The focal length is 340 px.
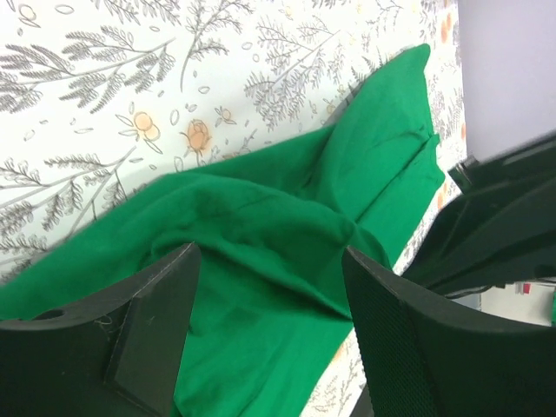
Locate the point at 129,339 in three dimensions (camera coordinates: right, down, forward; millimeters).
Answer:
(-33, 30, 79)

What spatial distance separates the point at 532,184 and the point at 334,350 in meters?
0.27

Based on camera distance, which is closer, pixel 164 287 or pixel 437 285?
pixel 164 287

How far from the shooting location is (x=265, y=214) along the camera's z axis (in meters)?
0.22

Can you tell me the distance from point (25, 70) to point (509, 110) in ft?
2.85

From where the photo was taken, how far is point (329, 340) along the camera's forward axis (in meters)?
0.36

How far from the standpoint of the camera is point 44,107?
0.16 metres

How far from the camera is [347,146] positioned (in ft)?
1.11

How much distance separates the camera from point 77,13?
164 mm

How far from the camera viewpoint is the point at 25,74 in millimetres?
150

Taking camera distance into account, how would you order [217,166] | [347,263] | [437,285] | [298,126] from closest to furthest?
[347,263] → [437,285] → [217,166] → [298,126]

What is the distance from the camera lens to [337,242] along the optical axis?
24.7 cm

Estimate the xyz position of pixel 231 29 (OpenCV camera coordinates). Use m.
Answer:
(-0.028, -0.127, 0.237)

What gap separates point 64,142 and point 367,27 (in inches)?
13.93

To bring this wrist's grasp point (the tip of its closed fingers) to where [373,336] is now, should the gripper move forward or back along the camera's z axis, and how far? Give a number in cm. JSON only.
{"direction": "back", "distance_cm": 4.7}

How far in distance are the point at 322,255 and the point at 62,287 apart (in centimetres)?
16.1

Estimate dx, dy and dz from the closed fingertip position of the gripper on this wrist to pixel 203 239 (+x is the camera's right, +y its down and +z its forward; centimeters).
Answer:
(-3.9, -0.1, 5.4)

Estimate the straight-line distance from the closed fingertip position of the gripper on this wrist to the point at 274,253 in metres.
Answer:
0.09

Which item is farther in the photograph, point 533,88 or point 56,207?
point 533,88

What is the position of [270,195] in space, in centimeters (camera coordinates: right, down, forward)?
(0.0, -1.1, 22.2)

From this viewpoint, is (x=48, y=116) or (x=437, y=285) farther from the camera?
(x=437, y=285)

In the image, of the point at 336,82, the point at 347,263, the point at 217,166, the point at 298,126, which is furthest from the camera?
the point at 336,82

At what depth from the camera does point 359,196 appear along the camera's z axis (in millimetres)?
389

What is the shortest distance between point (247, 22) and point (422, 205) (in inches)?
16.36

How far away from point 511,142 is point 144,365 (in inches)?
35.75

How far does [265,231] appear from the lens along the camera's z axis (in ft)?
0.74

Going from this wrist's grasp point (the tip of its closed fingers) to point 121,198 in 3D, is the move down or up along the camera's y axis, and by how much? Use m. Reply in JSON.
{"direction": "up", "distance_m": 0.025}
